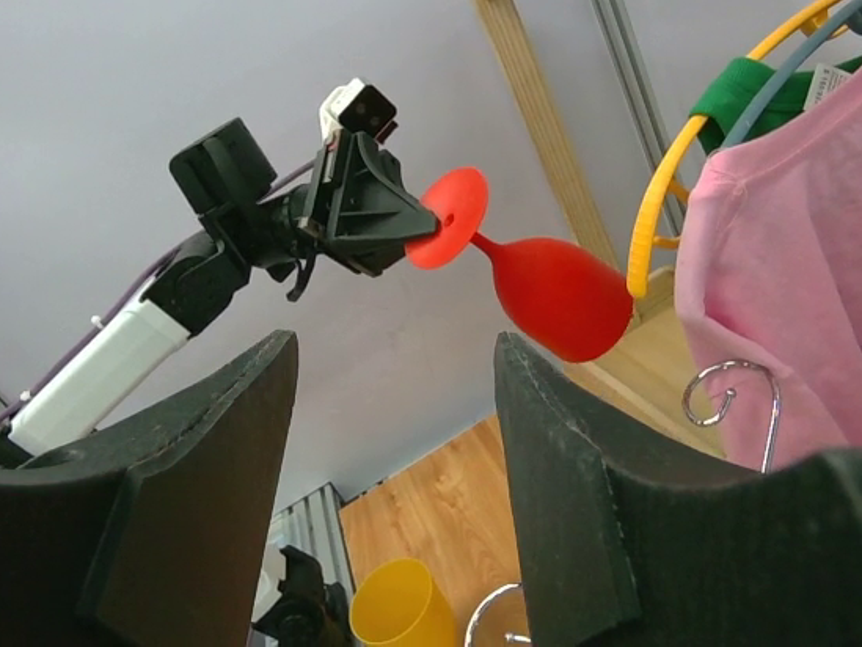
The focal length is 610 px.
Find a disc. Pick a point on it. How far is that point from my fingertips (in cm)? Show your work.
Where the fingertips would meet: at (394, 346), depth ~ 14.9 cm
Disc: at (459, 198), depth ~ 40.8 cm
Forward = object depth - fingertip depth = 40.8 - 14.9 = 25.9 cm
Right of the fingertips ~ 3.2 cm
Down from the fingertips ~ -6.4 cm
Distance = sqrt(forward**2 + right**2 + down**2) = sqrt(25.9**2 + 3.2**2 + (-6.4)**2) = 26.9 cm
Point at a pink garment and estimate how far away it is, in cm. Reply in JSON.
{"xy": [804, 255], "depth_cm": 35.3}
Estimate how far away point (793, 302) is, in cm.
36.5
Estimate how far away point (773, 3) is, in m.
0.653
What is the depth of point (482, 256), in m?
0.961
